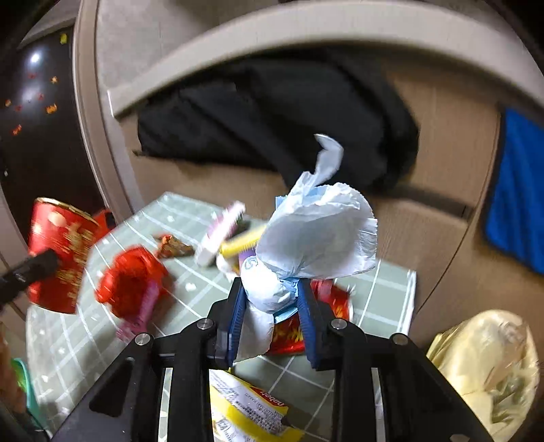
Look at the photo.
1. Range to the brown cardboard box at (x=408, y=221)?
22.6 cm
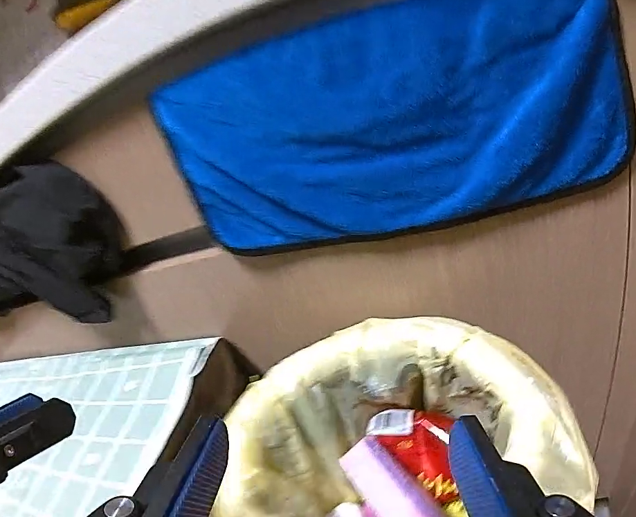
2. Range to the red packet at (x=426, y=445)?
30.3 cm
